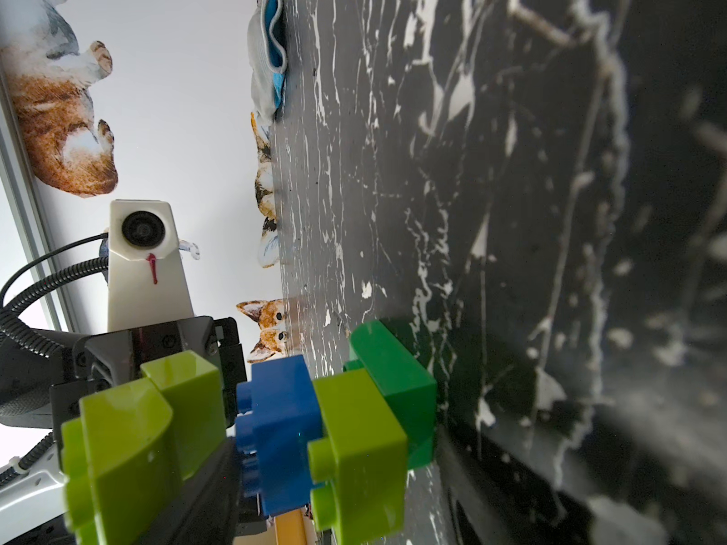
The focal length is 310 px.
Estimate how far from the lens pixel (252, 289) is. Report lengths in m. Approximately 0.647 meters
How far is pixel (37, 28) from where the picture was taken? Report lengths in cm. Approximately 45.4 centimeters
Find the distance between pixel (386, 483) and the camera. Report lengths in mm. Approximately 77 millimeters
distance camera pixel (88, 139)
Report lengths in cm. Approximately 50.9 centimeters
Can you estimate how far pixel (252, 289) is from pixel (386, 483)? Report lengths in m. Approximately 0.622 meters
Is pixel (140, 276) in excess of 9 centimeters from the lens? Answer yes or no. Yes
